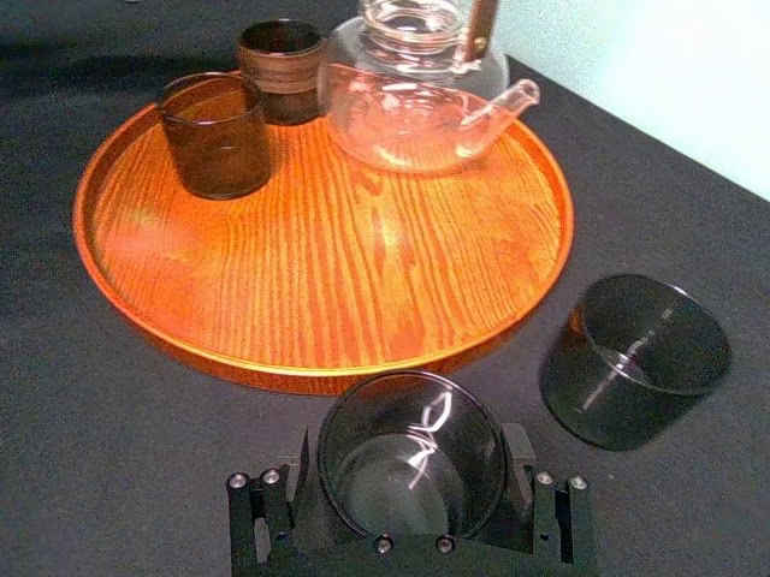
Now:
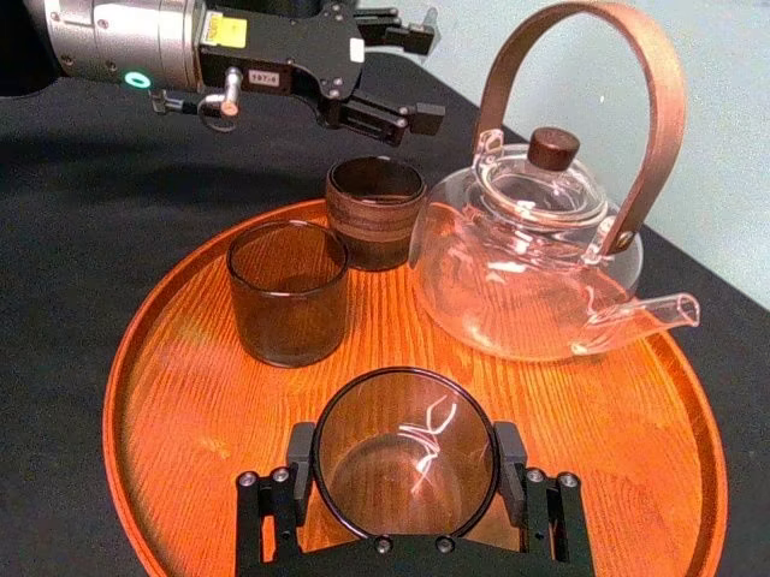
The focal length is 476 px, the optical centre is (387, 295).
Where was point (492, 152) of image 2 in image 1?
out of view
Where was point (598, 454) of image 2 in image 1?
[482, 228]
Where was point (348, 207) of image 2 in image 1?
[258, 62]
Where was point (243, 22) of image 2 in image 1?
out of view
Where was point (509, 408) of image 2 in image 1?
[413, 207]
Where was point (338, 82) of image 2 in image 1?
out of view
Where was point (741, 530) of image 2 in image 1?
[585, 262]
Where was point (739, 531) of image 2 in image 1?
[584, 263]
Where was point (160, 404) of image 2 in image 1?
[124, 234]
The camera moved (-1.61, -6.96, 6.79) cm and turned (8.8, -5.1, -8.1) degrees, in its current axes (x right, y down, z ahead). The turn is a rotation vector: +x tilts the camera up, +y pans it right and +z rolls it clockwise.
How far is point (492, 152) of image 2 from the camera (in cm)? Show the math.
Match in image 1: out of view, so can't triangulate
Depth ≈ 28.9 cm
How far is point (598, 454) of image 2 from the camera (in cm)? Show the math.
Match in image 1: (482, 228)
Lens distortion: small
With the camera's turn undone = (482, 228) rotated by (-8.8, 5.1, 8.1) degrees = (530, 318)
Disparity in y = 318 − 454 = -136 px
Pixels from centre = 318 − 295 = 23 px
Depth = (focal length × move down − pixels from centre × move ahead) ÷ disparity = (476 × (-6.96) − 23 × 6.79) ÷ (-136) = (-3312.96 − 156.17) ÷ (-136) = -3469.13 ÷ (-136) = 25.5 cm
